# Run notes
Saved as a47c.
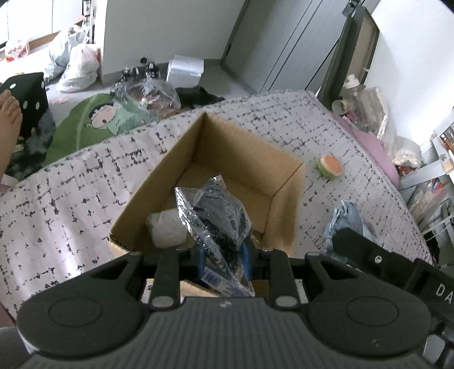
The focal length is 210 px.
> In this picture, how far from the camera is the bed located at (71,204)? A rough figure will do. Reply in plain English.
The bed located at (71,204) appears at a camera distance of 9 inches.
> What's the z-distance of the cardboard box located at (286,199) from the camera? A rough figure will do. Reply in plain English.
The distance between the camera and the cardboard box located at (286,199) comes out to 11 inches.
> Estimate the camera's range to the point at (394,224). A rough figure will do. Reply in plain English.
The z-distance from the camera to the point at (394,224) is 16 inches.
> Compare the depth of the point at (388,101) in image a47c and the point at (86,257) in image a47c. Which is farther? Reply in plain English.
Of the point at (388,101) in image a47c and the point at (86,257) in image a47c, the one sitting further away is the point at (388,101) in image a47c.
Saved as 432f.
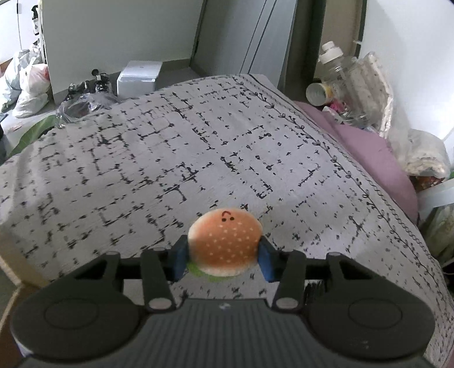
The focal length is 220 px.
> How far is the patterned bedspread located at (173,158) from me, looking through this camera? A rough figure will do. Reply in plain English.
The patterned bedspread located at (173,158) lies at roughly 10 inches from the camera.
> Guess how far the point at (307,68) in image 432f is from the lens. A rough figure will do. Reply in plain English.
The point at (307,68) in image 432f appears at a camera distance of 18 inches.
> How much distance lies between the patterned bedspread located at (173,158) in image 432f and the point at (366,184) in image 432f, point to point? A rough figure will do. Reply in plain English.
The distance separating the patterned bedspread located at (173,158) in image 432f and the point at (366,184) in image 432f is roughly 11 inches.
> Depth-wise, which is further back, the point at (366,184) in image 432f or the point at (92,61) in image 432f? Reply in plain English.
Between the point at (92,61) in image 432f and the point at (366,184) in image 432f, the one that lies farther from the camera is the point at (92,61) in image 432f.
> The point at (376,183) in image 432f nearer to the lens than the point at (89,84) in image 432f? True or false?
true
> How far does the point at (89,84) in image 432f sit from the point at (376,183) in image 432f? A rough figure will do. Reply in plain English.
The distance of the point at (376,183) in image 432f from the point at (89,84) in image 432f is about 48 inches.
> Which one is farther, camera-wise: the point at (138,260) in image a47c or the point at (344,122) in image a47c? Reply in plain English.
Of the two, the point at (138,260) in image a47c and the point at (344,122) in image a47c, the farther is the point at (344,122) in image a47c.
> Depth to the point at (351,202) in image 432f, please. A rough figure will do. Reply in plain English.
The point at (351,202) in image 432f sits 10 inches from the camera.
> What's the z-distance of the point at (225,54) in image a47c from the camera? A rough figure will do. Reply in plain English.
In camera coordinates, the point at (225,54) in image a47c has a depth of 55 inches.
